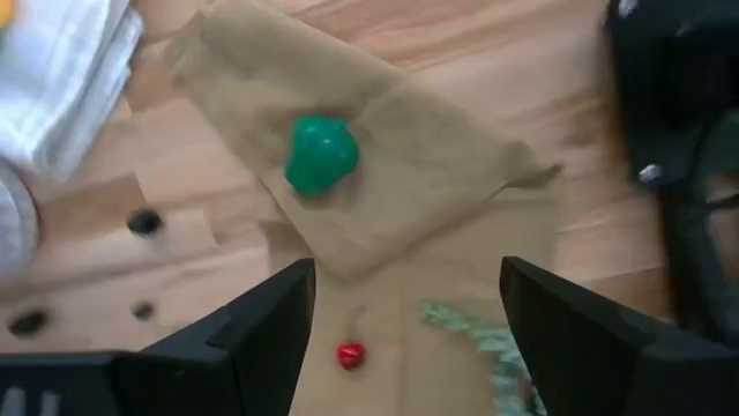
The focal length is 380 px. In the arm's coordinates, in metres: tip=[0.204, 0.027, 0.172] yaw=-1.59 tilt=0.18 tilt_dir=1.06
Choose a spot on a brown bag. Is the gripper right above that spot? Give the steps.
Brown bag: at (442, 207)
Spot straight below the gripper: (429, 170)
Offset right in the image ≈ 0.012 m
Offset up in the image ≈ -0.027 m
Image right, in the arm's axes = (cos(yaw), sin(yaw)) = (cos(-1.59), sin(-1.59)) = (-0.019, -1.000)
Image up, in the arm's axes = (-sin(yaw), cos(yaw)) = (1.000, -0.019)
Move = offset right * image right + offset up * image up = 0.012 * (-0.019, -1.000) + (-0.027) * (1.000, -0.019) = (-0.027, -0.011) m
Target = tip + move = (0.204, 0.027) + (-0.027, -0.011) = (0.177, 0.016) m
Length of the move = sqrt((-0.027)^2 + (-0.011)^2) = 0.029 m
Lined up (within 0.02 m)? 0.029 >= 0.02, so no
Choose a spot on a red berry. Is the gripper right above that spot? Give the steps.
Red berry: at (350, 354)
Spot straight below the gripper: (429, 170)
Offset right in the image ≈ -0.058 m
Offset up in the image ≈ -0.156 m
Image right, in the arm's axes = (cos(yaw), sin(yaw)) = (cos(-1.59), sin(-1.59)) = (-0.019, -1.000)
Image up, in the arm's axes = (-sin(yaw), cos(yaw)) = (1.000, -0.019)
Move = offset right * image right + offset up * image up = -0.058 * (-0.019, -1.000) + (-0.156) * (1.000, -0.019) = (-0.155, 0.061) m
Target = tip + move = (0.204, 0.027) + (-0.155, 0.061) = (0.049, 0.088) m
Length of the move = sqrt((-0.155)^2 + 0.061^2) = 0.167 m
Lined up (within 0.02 m)? 0.167 >= 0.02, so no
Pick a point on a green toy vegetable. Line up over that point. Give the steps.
Green toy vegetable: at (325, 157)
Spot straight below the gripper: (429, 170)
Offset right in the image ≈ -0.068 m
Offset up in the image ≈ 0.012 m
Image right, in the arm's axes = (cos(yaw), sin(yaw)) = (cos(-1.59), sin(-1.59)) = (-0.019, -1.000)
Image up, in the arm's axes = (-sin(yaw), cos(yaw)) = (1.000, -0.019)
Move = offset right * image right + offset up * image up = -0.068 * (-0.019, -1.000) + 0.012 * (1.000, -0.019) = (0.013, 0.068) m
Target = tip + move = (0.204, 0.027) + (0.013, 0.068) = (0.217, 0.095) m
Length of the move = sqrt(0.013^2 + 0.068^2) = 0.069 m
Lined up to begin with (within 0.02 m)? 0.069 >= 0.02, so no
